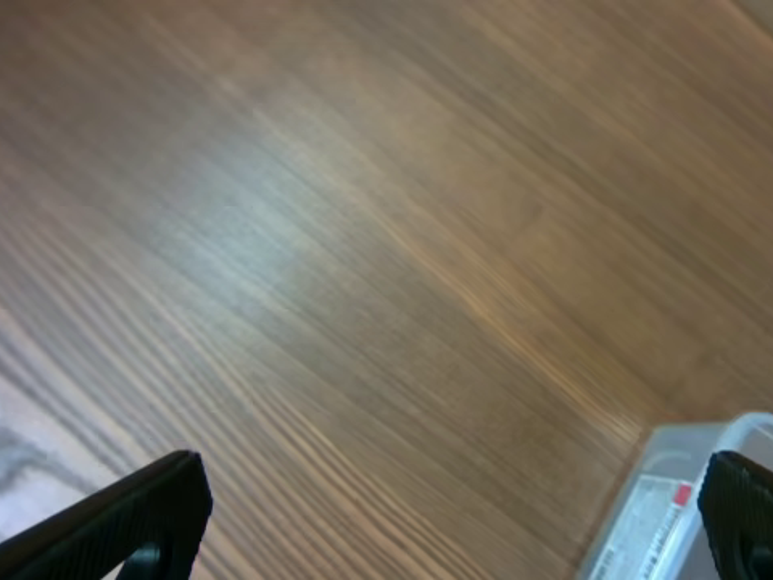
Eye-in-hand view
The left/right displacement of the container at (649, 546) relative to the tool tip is 4 inches to the right.
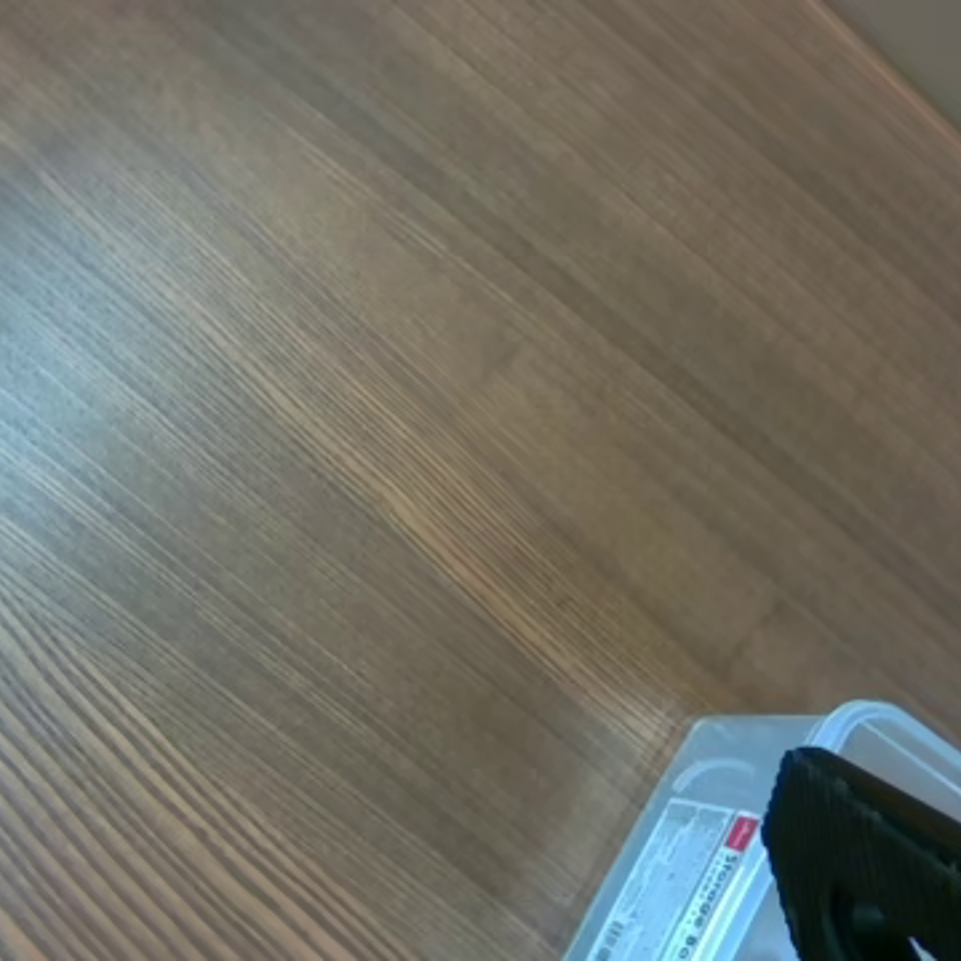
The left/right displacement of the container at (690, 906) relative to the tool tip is 4 inches to the right.
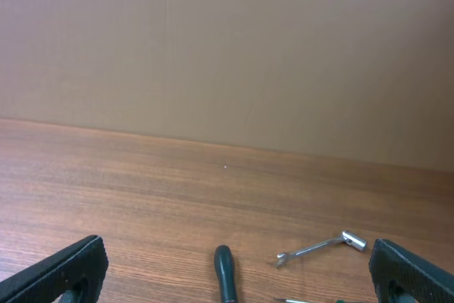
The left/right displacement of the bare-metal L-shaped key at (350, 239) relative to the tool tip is 6 inches to the right.
